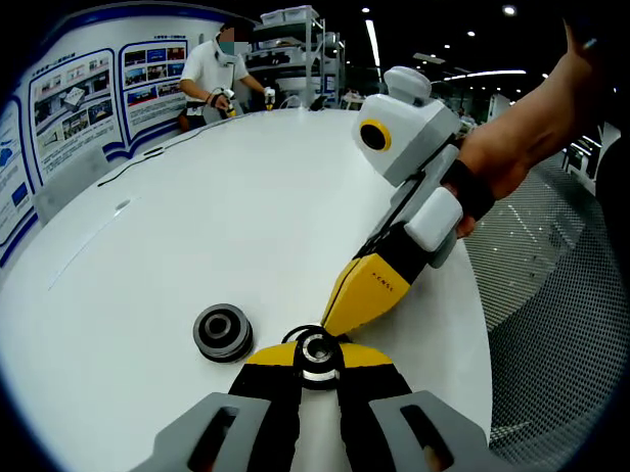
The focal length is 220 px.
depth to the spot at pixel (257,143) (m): 0.565
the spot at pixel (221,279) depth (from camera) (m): 0.184
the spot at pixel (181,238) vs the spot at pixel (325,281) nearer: spot at pixel (325,281)
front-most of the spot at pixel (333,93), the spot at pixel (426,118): spot at pixel (426,118)
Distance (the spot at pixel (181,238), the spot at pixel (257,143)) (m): 0.428
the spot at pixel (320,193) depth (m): 0.312
